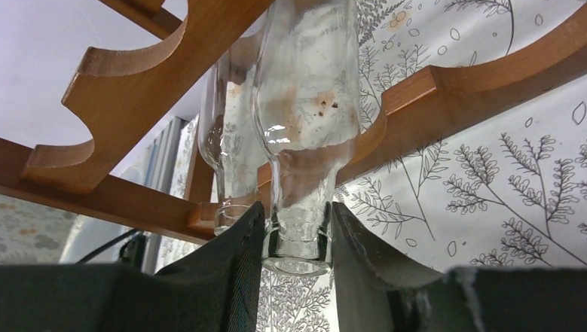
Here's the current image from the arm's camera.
[request] quick q: the spot at pixel (527, 4) under 90 mm from the cam? (yes/no)
[reply] no
[request] What's the camera depth reading for the spot at pixel (473, 102), in mm?
[reply] 144
[request] the spot at pixel (292, 55) or the spot at pixel (331, 238) nearer to camera
[reply] spot at pixel (331, 238)
